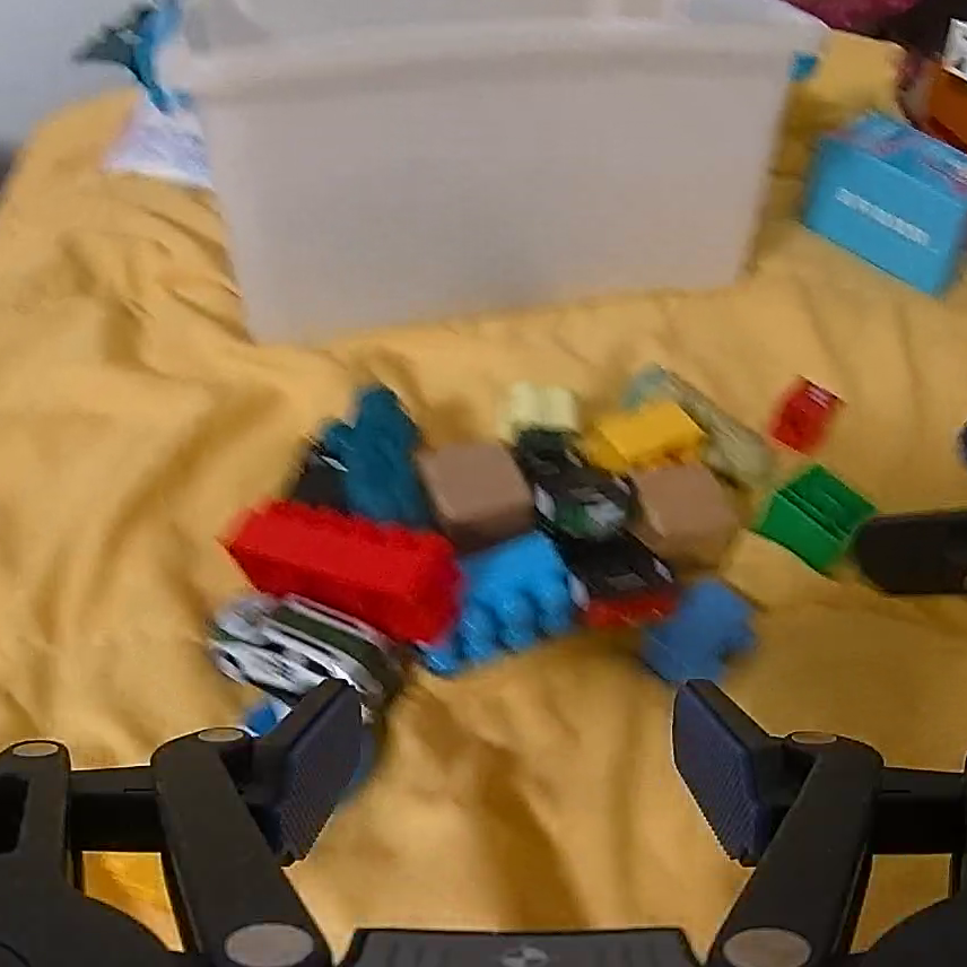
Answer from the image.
Prompt: Width of the red brick please.
Response: 28 millimeters

Prompt: Of the red brick and the white bin, which is a longer way from the camera?
Response: The white bin

Prompt: How far from the camera would you say the yellow cloth is?
Response: 287 millimeters

